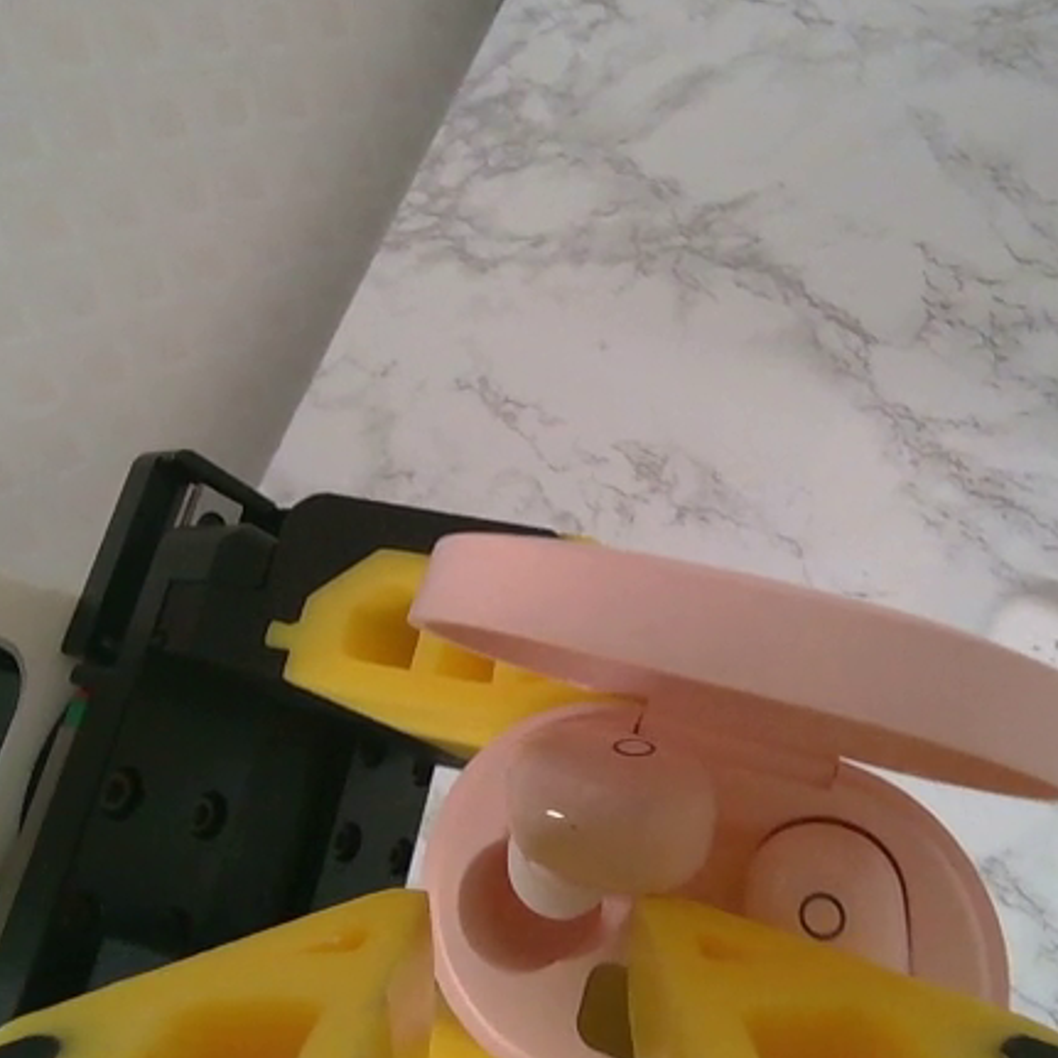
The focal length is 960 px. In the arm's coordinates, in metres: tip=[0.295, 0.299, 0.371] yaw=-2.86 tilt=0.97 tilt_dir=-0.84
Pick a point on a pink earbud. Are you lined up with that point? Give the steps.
Pink earbud: at (612, 811)
Spot straight below the gripper: (564, 924)
Offset right in the picture: about 0.009 m
Offset up in the picture: about 0.010 m
Picture right, in the arm's axes = (cos(yaw), sin(yaw)) = (cos(-2.86), sin(-2.86)) = (-0.961, -0.278)
Picture up, in the arm's axes = (-sin(yaw), cos(yaw)) = (0.278, -0.961)
Move = offset right * picture right + offset up * picture up = 0.009 * (-0.961, -0.278) + 0.010 * (0.278, -0.961) = (-0.006, -0.012) m
Target = tip + move = (0.295, 0.299) + (-0.006, -0.012) = (0.289, 0.287) m
Length of the move = sqrt((-0.006)^2 + (-0.012)^2) = 0.013 m
Lined up (within 0.02 m)? 0.013 < 0.02, so yes
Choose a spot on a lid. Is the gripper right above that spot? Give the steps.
Lid: at (803, 671)
Spot straight below the gripper: (564, 924)
Offset right in the picture: about 0.032 m
Offset up in the picture: about 0.018 m
Picture right, in the arm's axes = (cos(yaw), sin(yaw)) = (cos(-2.86), sin(-2.86)) = (-0.961, -0.278)
Picture up, in the arm's axes = (-sin(yaw), cos(yaw)) = (0.278, -0.961)
Move = offset right * picture right + offset up * picture up = 0.032 * (-0.961, -0.278) + 0.018 * (0.278, -0.961) = (-0.026, -0.026) m
Target = tip + move = (0.295, 0.299) + (-0.026, -0.026) = (0.269, 0.273) m
Length of the move = sqrt((-0.026)^2 + (-0.026)^2) = 0.037 m
Lined up (within 0.02 m)? 0.037 >= 0.02, so no
